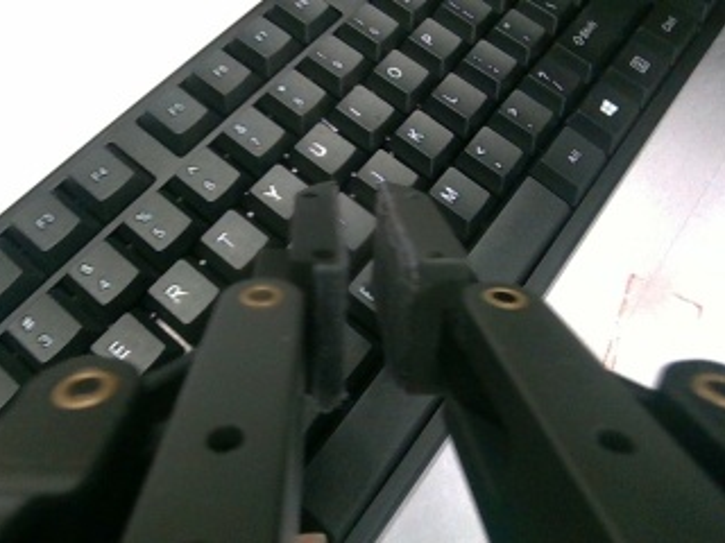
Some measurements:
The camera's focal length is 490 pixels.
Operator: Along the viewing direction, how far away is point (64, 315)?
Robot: 11.4 cm.
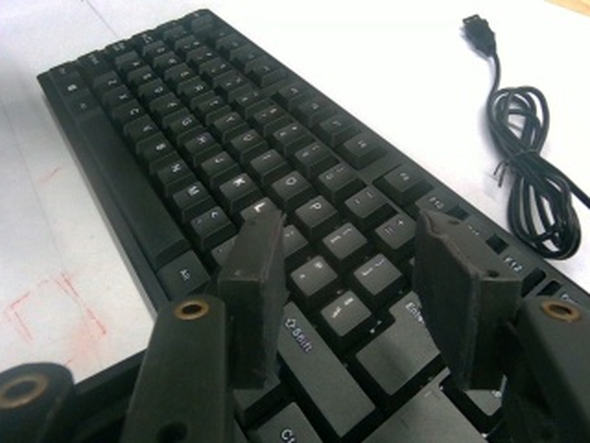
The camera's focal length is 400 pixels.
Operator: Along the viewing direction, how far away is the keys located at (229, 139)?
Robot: 20.6 cm.
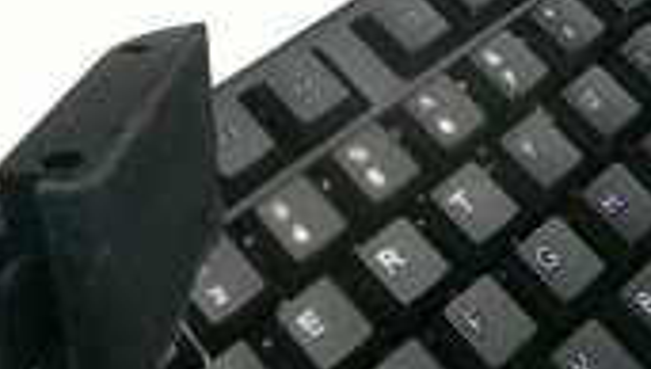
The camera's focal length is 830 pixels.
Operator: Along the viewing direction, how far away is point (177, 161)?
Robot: 10.1 cm.
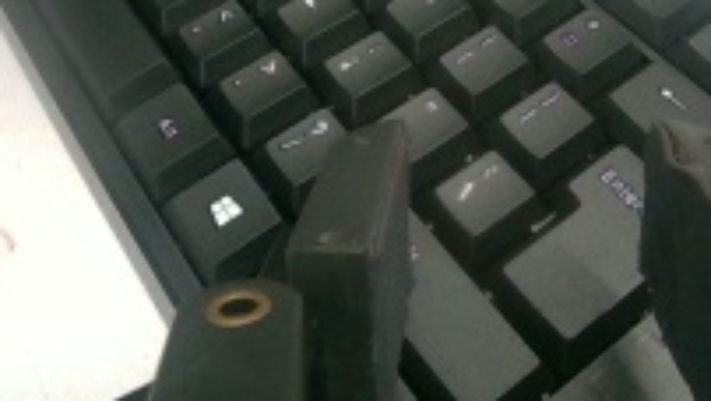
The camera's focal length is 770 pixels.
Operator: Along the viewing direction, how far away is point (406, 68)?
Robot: 15.1 cm.
